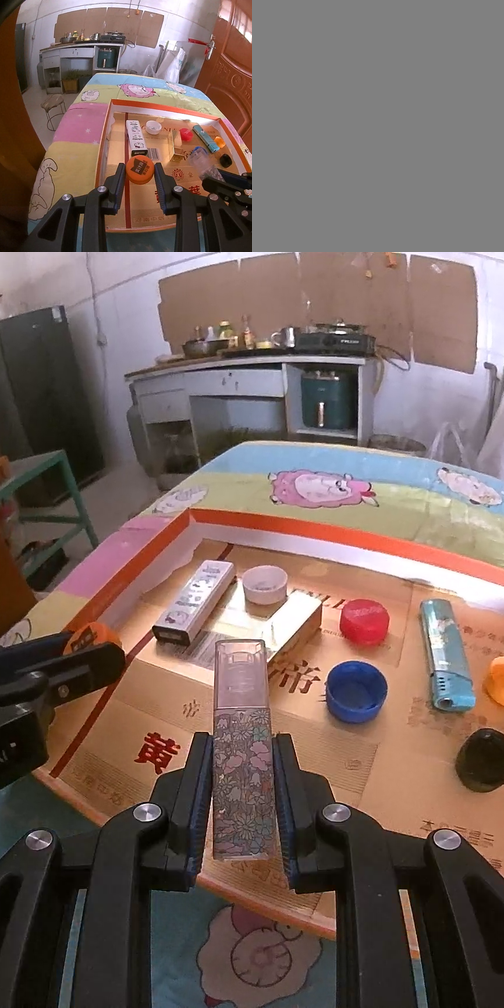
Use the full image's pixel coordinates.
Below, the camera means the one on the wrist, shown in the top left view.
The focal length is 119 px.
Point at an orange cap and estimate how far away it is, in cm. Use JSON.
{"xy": [140, 170], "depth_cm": 11.5}
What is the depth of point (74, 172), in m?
0.142
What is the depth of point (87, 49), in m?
1.062
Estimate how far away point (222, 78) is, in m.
0.616
